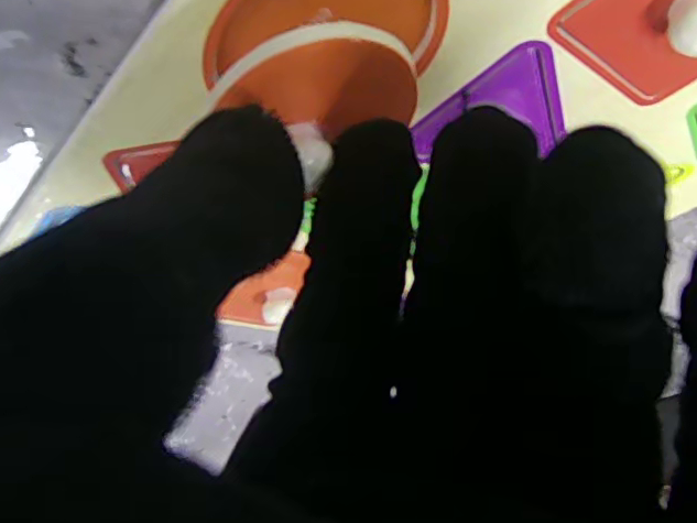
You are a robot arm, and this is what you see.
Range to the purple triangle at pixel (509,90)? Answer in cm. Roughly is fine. The purple triangle at pixel (509,90) sits about 14 cm away.
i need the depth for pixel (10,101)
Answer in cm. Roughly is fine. Close to 14 cm.
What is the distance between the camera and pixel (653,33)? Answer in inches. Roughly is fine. Approximately 5 in.
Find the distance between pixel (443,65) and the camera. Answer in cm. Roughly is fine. 13 cm or so.
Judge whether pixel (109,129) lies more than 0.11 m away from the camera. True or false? True
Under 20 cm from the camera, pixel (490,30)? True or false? True
